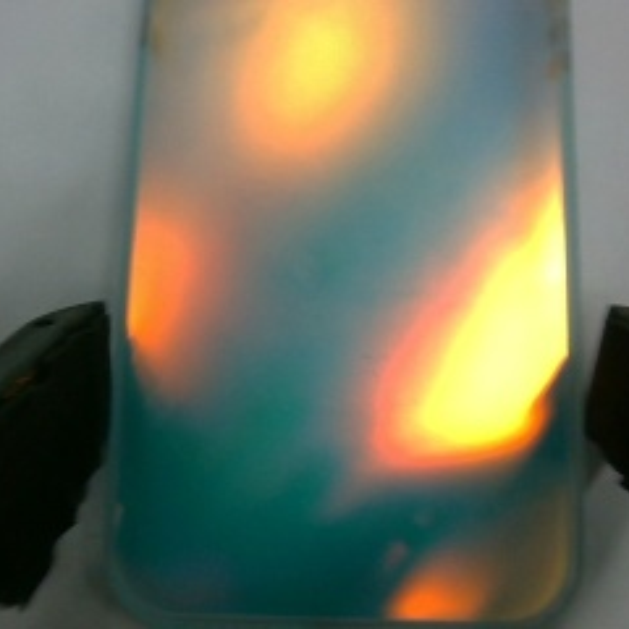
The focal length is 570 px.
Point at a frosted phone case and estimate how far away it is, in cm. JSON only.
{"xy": [342, 478], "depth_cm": 8.1}
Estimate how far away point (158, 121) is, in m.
0.10
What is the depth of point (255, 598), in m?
0.08
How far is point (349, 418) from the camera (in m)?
0.08
